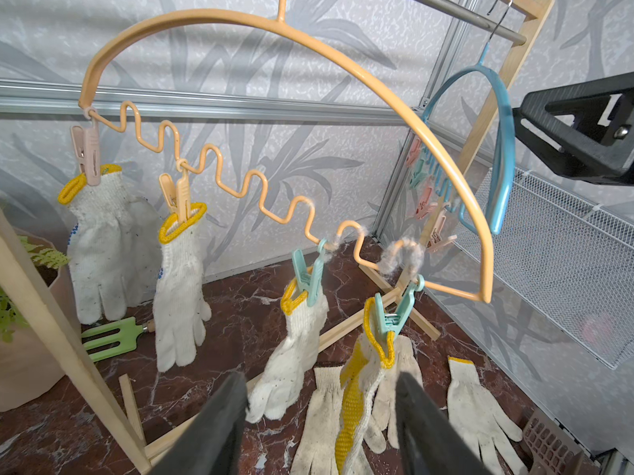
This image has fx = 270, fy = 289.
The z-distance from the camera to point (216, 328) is 56.9 cm.
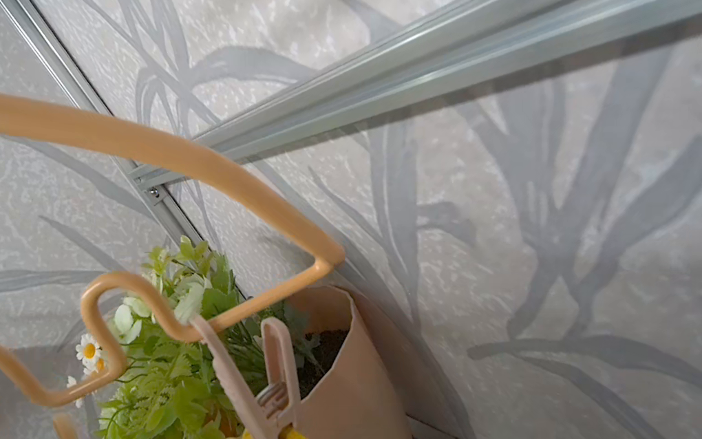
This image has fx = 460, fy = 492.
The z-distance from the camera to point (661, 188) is 24.1 cm.
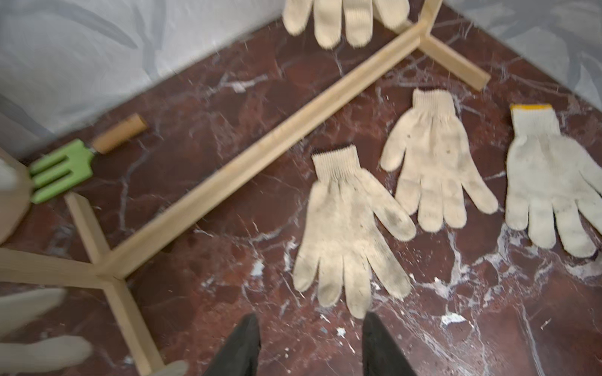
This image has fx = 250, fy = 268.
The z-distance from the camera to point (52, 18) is 35.8 cm.
